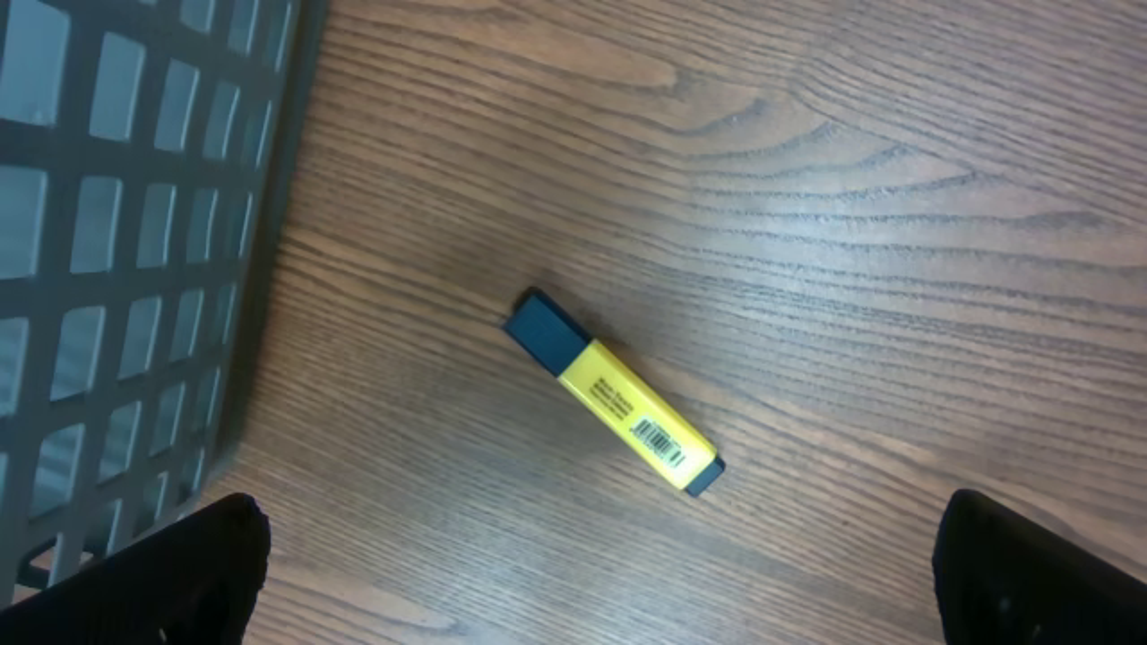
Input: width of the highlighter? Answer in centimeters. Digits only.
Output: 2.3
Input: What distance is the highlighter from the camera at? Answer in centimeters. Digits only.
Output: 25.2
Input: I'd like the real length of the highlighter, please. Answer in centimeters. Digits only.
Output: 11.6
